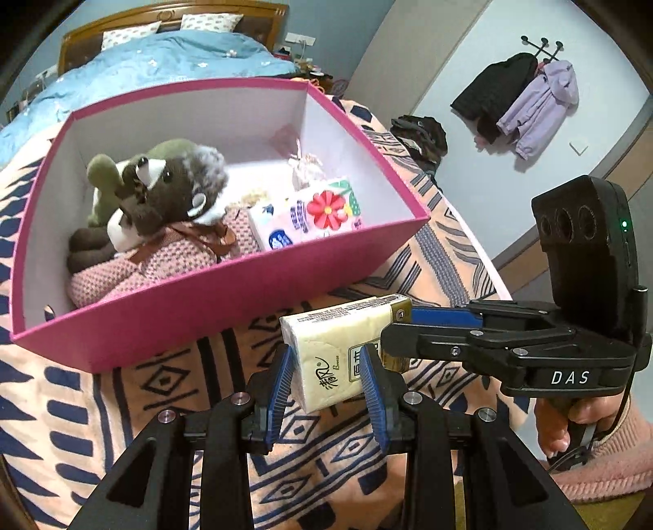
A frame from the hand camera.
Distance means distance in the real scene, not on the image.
The distance separating the spot at pixel column 270, row 76 and the spot at pixel column 291, row 353 is roughly 86cm.
The distance separating the spot at pixel column 243, row 259 and the spot at pixel column 292, row 453 is roughly 15cm.
The distance separating the spot at pixel column 369, row 499 and the spot at pixel column 208, row 243 is roughly 24cm.
The spot at pixel column 208, row 243 sits deeper in the scene than the spot at pixel column 291, row 353, by 5cm.
Seen from the camera, the spot at pixel column 270, row 76 lies at a depth of 58cm.
